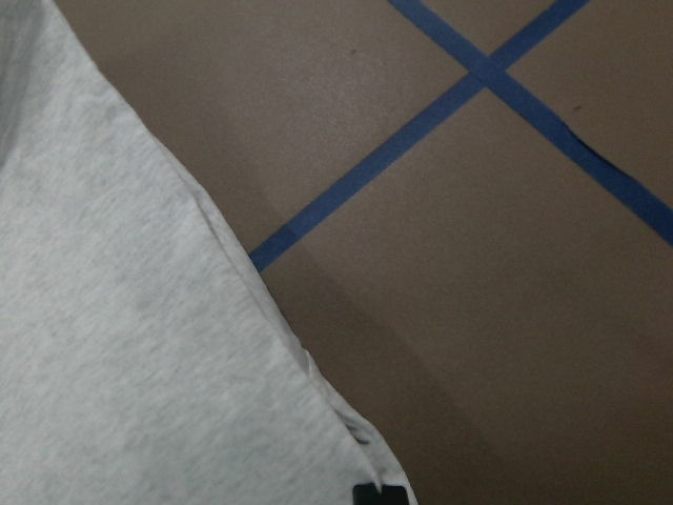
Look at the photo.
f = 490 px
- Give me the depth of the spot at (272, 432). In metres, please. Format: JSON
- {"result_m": 0.179}
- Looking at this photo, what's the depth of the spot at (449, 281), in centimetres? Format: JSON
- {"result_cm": 19.0}
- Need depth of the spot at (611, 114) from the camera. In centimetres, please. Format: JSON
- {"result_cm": 19.3}
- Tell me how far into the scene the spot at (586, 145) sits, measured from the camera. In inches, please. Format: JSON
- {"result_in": 7.5}
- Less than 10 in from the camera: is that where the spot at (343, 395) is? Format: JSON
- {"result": true}
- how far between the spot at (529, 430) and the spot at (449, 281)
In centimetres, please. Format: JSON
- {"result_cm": 6.0}
